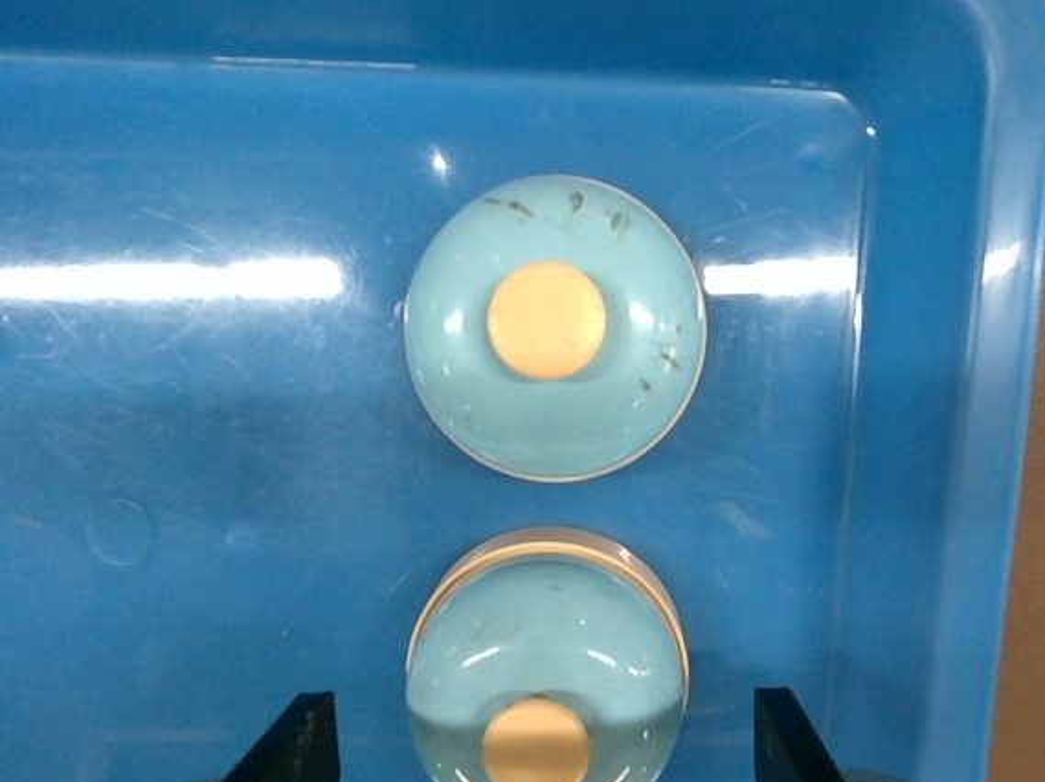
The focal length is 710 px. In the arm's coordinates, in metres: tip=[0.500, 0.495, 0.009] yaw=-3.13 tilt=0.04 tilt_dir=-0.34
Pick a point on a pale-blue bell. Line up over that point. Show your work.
Pale-blue bell: at (546, 694)
Where the gripper would land: (545, 701)
Offset right in the image ≈ 0.004 m
Offset up in the image ≈ 0.017 m
Image right, in the arm's axes = (cos(yaw), sin(yaw)) = (cos(-3.13), sin(-3.13)) = (-1.000, -0.012)
Image up, in the arm's axes = (-sin(yaw), cos(yaw)) = (0.012, -1.000)
Move = offset right × image right + offset up × image up = 0.004 × (-1.000, -0.012) + 0.017 × (0.012, -1.000) = (-0.004, -0.017) m
Target = tip + move = (0.500, 0.495) + (-0.004, -0.017) = (0.496, 0.478) m
Distance to move = √((-0.004)² + (-0.017)²) = 0.017 m
Lined up before the move (within 0.02 m)? 0.017 < 0.02, so yes
